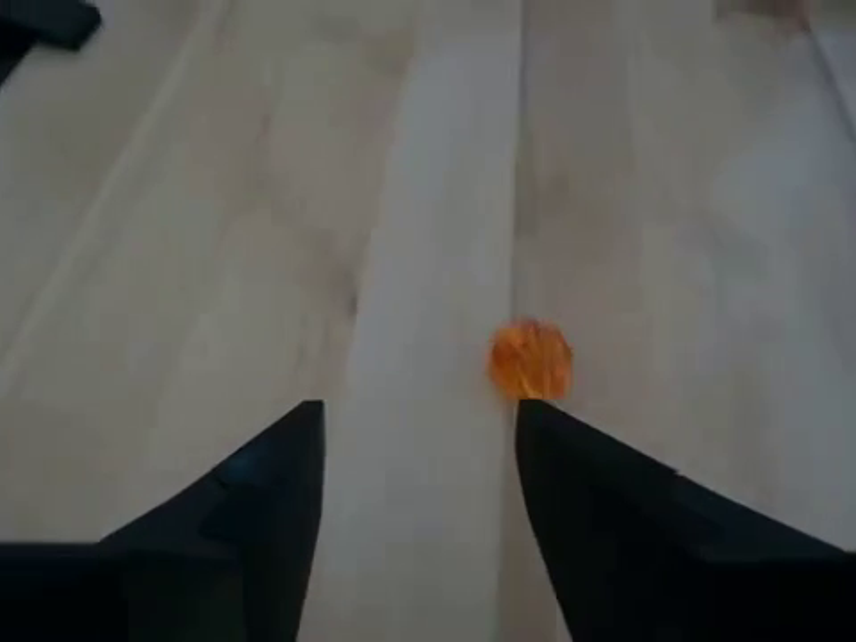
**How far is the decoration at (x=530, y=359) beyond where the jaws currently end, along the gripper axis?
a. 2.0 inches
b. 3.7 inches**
a. 2.0 inches

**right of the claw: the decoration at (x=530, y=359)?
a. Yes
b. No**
a. Yes

